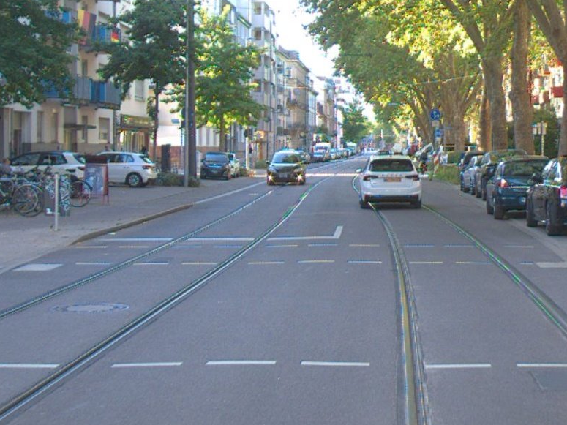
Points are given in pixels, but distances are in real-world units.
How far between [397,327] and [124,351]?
7.96ft

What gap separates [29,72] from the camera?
34.5 meters

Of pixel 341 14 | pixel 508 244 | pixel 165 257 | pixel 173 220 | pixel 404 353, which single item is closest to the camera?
pixel 404 353

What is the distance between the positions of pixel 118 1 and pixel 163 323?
5466 centimetres

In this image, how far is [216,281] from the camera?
1449 cm

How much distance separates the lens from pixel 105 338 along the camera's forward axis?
10.3 metres

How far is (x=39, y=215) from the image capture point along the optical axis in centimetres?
2808

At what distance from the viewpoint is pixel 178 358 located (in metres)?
9.23

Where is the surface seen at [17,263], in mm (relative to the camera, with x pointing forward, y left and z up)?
(17562, 3779, -686)

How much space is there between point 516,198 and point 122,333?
1813 centimetres

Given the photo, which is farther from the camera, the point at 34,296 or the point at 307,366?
the point at 34,296

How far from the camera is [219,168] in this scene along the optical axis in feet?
220

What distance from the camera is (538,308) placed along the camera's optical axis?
11.7m

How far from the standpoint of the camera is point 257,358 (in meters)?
9.14

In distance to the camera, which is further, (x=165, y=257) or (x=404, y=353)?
(x=165, y=257)

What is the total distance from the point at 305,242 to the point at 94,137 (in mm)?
45131

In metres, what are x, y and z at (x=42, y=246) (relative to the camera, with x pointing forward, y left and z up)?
(20.34, 3.97, -0.51)

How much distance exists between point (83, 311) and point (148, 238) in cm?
999

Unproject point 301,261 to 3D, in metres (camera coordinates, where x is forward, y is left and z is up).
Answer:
(16.95, -0.27, -0.67)

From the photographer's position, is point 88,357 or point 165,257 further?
point 165,257

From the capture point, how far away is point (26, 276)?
1574 centimetres

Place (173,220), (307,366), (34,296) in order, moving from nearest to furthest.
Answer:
(307,366), (34,296), (173,220)

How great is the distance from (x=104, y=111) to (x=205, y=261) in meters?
50.5
